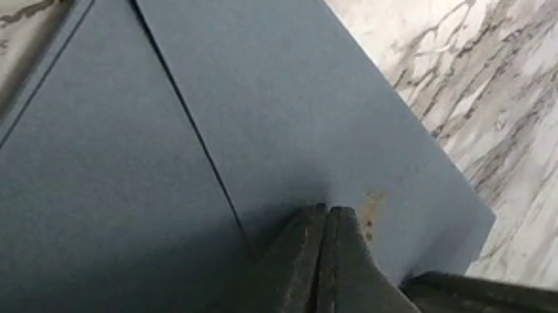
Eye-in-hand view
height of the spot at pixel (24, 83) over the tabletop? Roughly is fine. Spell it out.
zero centimetres

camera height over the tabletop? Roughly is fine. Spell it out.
seven centimetres

